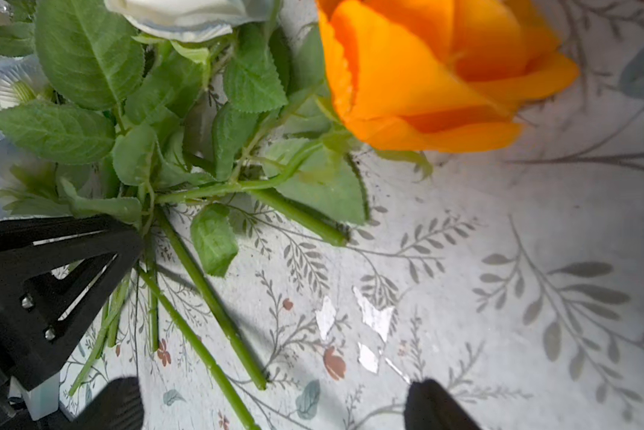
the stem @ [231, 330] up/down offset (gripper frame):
3.4 inches down.
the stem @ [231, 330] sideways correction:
1.0 inches to the left.
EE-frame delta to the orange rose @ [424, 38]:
1.4 inches to the right / 2.7 inches up / 1.6 inches forward.
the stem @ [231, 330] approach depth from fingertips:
4.0 inches.
